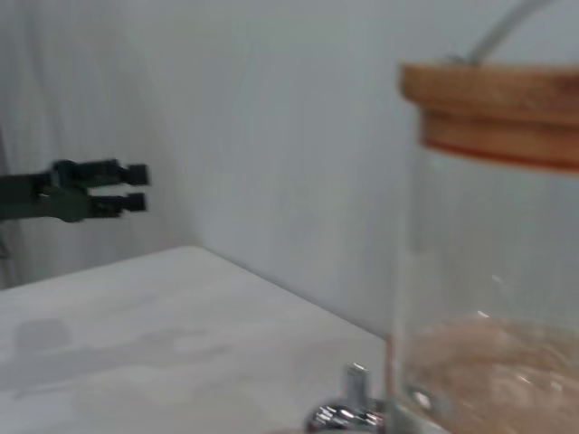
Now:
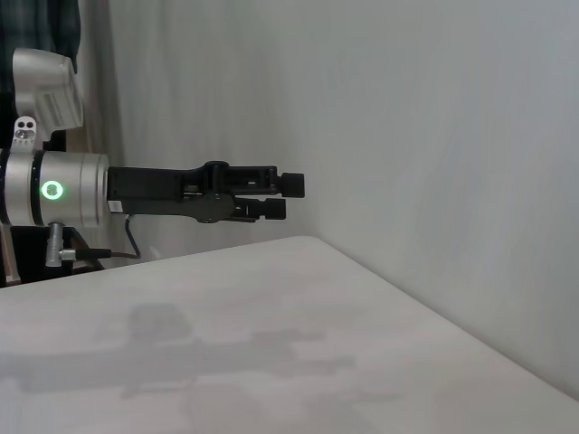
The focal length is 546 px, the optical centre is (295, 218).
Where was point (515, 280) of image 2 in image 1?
[353, 258]
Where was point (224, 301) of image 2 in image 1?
[110, 308]
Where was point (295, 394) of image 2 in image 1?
[173, 373]
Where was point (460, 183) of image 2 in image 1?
[305, 183]
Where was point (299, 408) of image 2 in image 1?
[177, 383]
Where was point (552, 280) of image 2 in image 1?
[377, 253]
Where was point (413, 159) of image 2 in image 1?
[269, 167]
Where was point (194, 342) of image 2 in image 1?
[80, 344]
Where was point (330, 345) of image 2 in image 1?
[207, 332]
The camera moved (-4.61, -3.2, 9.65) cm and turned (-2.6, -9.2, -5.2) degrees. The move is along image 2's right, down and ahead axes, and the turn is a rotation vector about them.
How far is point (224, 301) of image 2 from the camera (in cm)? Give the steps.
Same point in image 1: (110, 308)
Lens distortion: small
With the camera's turn undone = (110, 308) rotated by (2.6, 9.2, 5.2) degrees = (198, 267)
Parallax in y = 267 − 301 = -34 px
Pixels from centre = 267 − 218 = 49 px
Depth = (focal length × move down − pixels from centre × move ahead) / parallax = (546 × (-3.2) − 49 × 9.65) / (-34) = (-1747.2 − 472.85) / (-34) = -2220.05 / (-34) = 65.3 cm
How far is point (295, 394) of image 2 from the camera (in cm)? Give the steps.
Same point in image 1: (173, 373)
Lens distortion: small
With the camera's turn undone = (173, 373) rotated by (2.6, 9.2, 5.2) degrees = (251, 336)
Parallax in y = 336 − 394 = -58 px
Pixels from centre = 336 − 218 = 118 px
Depth = (focal length × move down − pixels from centre × move ahead) / parallax = (546 × (-3.2) − 118 × 9.65) / (-58) = (-1747.2 − 1138.7) / (-58) = -2885.9 / (-58) = 49.8 cm
